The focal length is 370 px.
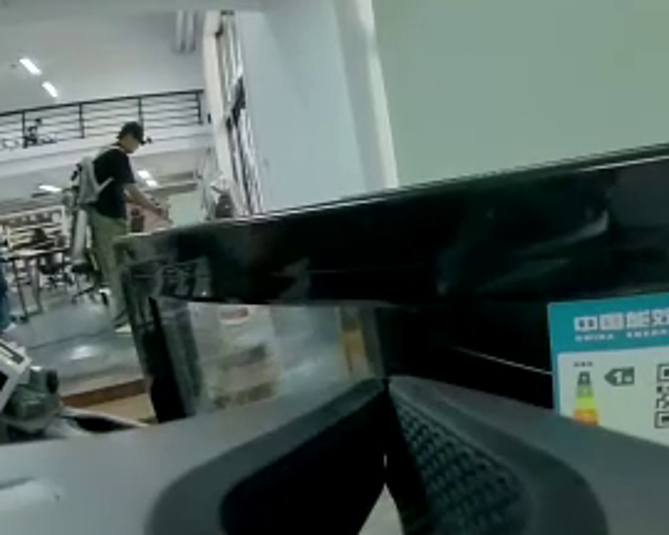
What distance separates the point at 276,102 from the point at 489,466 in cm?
292.6

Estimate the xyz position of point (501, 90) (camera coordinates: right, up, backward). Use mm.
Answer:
(619, 653, -1202)

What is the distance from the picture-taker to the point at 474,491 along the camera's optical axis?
0.076 m

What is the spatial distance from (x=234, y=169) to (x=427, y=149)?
306.3 centimetres

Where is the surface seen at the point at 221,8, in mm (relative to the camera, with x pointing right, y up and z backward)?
(-998, 2071, -2610)

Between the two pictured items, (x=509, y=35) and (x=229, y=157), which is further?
(x=229, y=157)

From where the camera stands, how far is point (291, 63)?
2318 millimetres

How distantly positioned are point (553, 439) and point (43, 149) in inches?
219.00

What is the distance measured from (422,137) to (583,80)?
82.6cm

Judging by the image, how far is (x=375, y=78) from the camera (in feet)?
5.908

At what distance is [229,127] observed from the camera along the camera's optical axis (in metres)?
4.090

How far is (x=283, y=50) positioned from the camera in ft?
7.889

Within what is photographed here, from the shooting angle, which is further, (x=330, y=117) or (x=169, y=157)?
(x=169, y=157)

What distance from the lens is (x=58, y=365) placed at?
2788mm

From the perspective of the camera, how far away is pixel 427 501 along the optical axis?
0.302 ft

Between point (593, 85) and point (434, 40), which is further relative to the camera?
point (434, 40)

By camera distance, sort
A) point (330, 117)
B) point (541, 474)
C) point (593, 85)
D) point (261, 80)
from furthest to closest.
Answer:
point (261, 80), point (330, 117), point (593, 85), point (541, 474)

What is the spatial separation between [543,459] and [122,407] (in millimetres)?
2889

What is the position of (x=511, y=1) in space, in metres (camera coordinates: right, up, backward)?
(0.623, 0.948, -1.034)

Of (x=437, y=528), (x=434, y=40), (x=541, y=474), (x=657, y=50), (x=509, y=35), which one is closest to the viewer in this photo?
(x=541, y=474)

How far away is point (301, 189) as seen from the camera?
2.556 m

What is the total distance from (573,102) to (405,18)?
100.7cm

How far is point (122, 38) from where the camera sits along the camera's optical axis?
12.690ft
